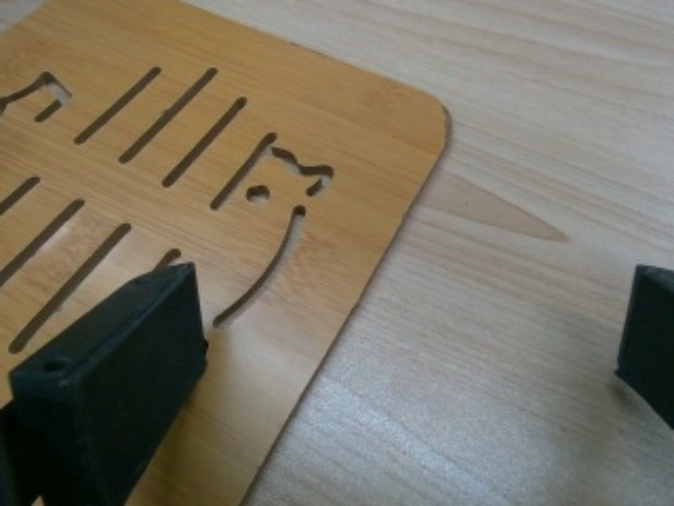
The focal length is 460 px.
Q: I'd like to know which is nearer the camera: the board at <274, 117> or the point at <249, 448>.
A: the point at <249, 448>
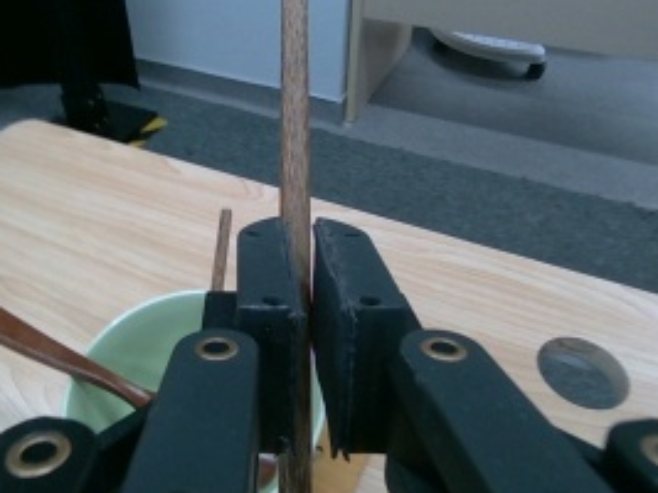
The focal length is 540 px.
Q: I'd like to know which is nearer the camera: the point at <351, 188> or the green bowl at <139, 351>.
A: the green bowl at <139, 351>
